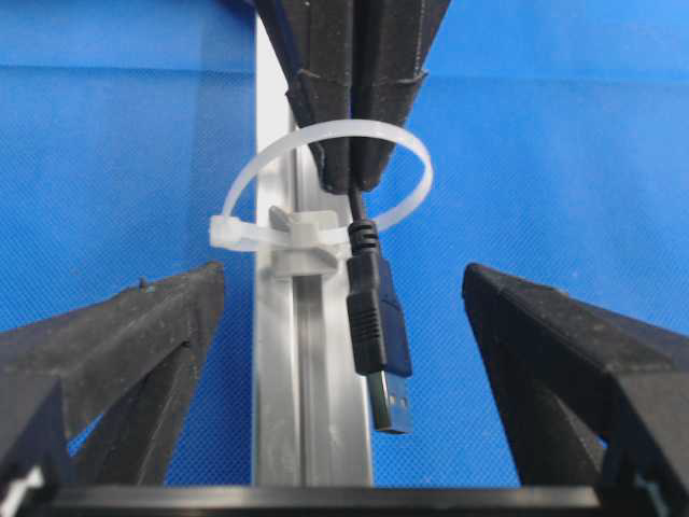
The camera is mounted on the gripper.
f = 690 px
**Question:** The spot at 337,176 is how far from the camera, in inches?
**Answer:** about 6.5 inches

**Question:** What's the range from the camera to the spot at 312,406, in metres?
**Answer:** about 0.177 metres

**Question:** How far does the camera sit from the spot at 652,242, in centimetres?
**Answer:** about 23.8 centimetres

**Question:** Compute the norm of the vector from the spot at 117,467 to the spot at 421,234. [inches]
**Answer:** about 5.7 inches

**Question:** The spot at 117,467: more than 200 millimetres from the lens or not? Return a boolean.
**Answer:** false

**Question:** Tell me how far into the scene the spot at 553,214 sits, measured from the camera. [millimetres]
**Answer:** about 242 millimetres

